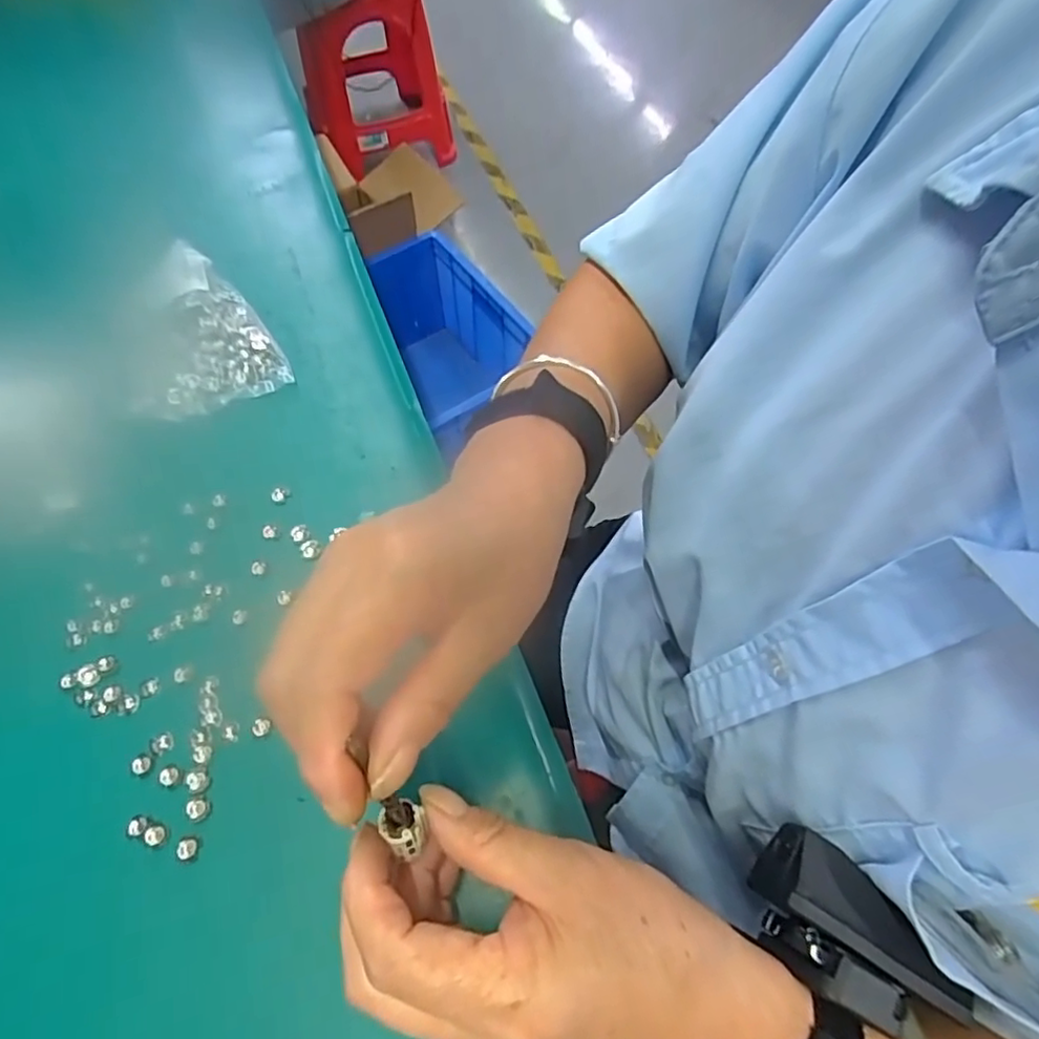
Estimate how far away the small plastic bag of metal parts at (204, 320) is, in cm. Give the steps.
Endpoints: (181, 240), (181, 420)
True size ≈ 10.9 cm
Size in the image = 420 - 240 = 180 px
Focal length ≈ 640 px
Depth = focal length × true size / size in the image = 640 × 10.9 / 180 = 38.8 cm
